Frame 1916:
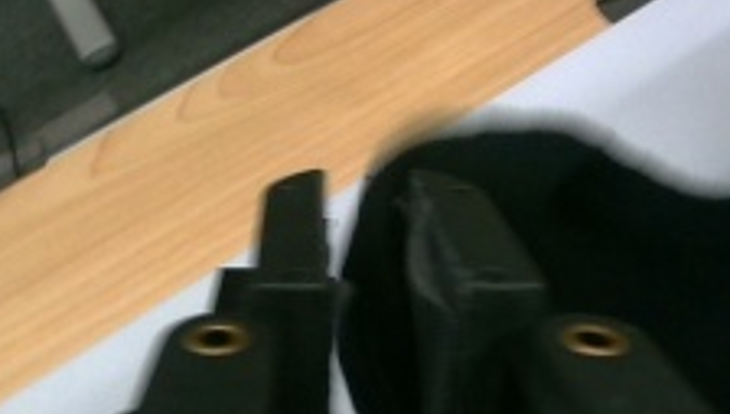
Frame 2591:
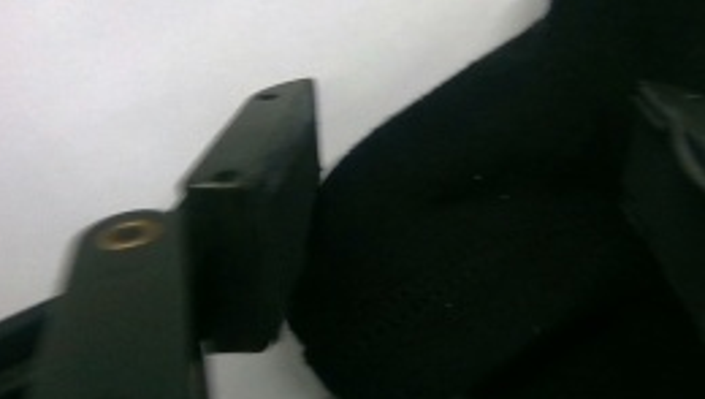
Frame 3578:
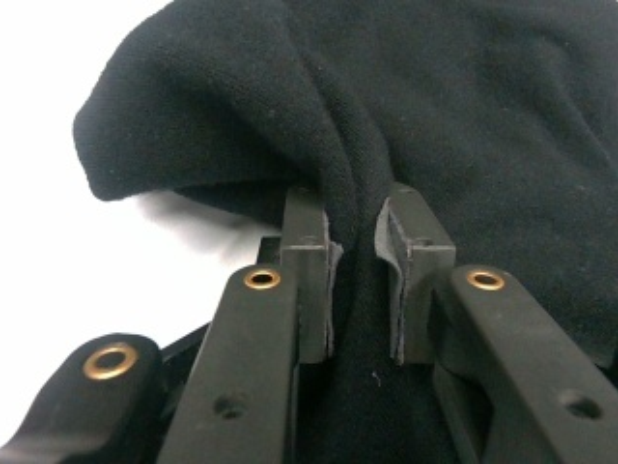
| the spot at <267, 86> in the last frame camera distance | 3.8 in |
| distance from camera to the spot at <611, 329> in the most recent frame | 4.0 in |
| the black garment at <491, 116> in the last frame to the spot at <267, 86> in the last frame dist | 3.5 in |
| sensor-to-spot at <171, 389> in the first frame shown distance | 2.6 in |
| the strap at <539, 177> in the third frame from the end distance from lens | 4.4 in |
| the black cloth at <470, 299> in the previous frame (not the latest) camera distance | 3.6 in |
